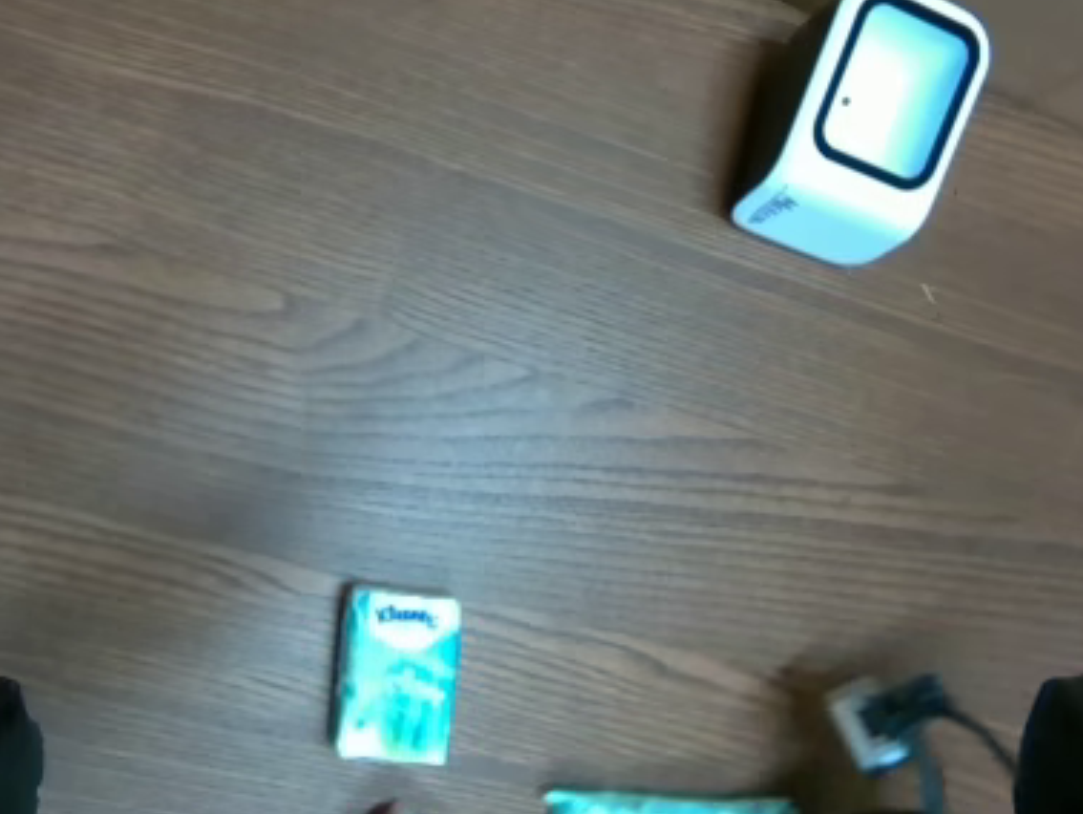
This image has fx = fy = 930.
1. From the image, estimate how long the teal packet at (399, 657) really is.
7.5 cm.
2. What width must the gripper clear to close on the teal packet at (399, 657)?
5.3 cm.
